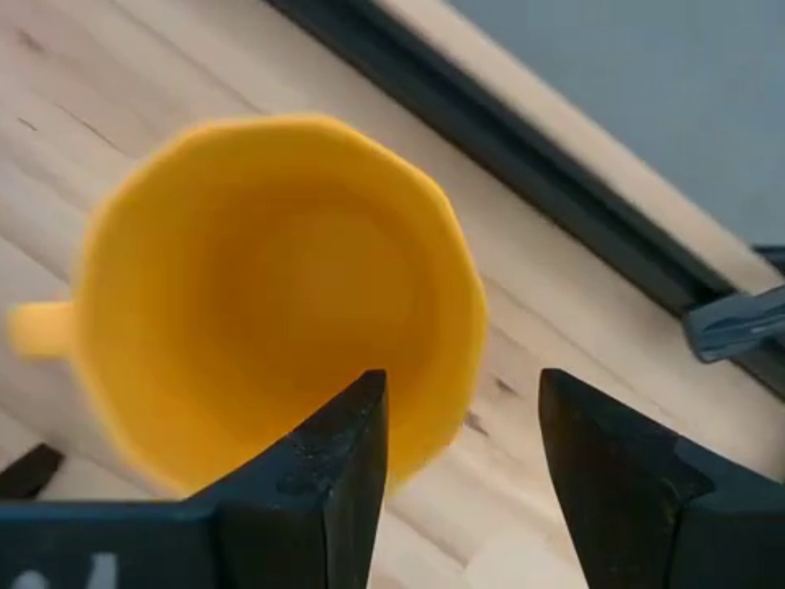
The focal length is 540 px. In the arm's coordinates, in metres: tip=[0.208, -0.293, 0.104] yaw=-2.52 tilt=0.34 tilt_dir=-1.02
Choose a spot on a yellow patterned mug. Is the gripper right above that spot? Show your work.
Yellow patterned mug: at (280, 277)
Where the gripper would land: (440, 334)
Error right in the picture: about -0.058 m
Error up in the picture: about 0.023 m
Picture right, in the arm's axes = (cos(yaw), sin(yaw)) = (cos(-2.52), sin(-2.52)) = (-0.813, -0.582)
Picture up, in the arm's axes = (-sin(yaw), cos(yaw)) = (0.582, -0.813)
Move = error right * picture right + error up * picture up = -0.058 * (-0.813, -0.582) + 0.023 * (0.582, -0.813) = (0.061, 0.015) m
New position = tip + move = (0.208, -0.293) + (0.061, 0.015) = (0.269, -0.278) m
Distance to move = sqrt(0.061^2 + 0.015^2) = 0.063 m
Lined up (within 0.02 m)? 0.063 >= 0.02, so no
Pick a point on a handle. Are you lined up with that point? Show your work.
Handle: at (40, 319)
Where the gripper would land: (440, 334)
Error right in the picture: about -0.104 m
Error up in the picture: about 0.012 m
Picture right, in the arm's axes = (cos(yaw), sin(yaw)) = (cos(-2.52), sin(-2.52)) = (-0.813, -0.582)
Picture up, in the arm's axes = (-sin(yaw), cos(yaw)) = (0.582, -0.813)
Move = error right * picture right + error up * picture up = -0.104 * (-0.813, -0.582) + 0.012 * (0.582, -0.813) = (0.092, 0.051) m
New position = tip + move = (0.208, -0.293) + (0.092, 0.051) = (0.300, -0.242) m
Distance to move = sqrt(0.092^2 + 0.051^2) = 0.105 m
Lined up (within 0.02 m)? 0.105 >= 0.02, so no
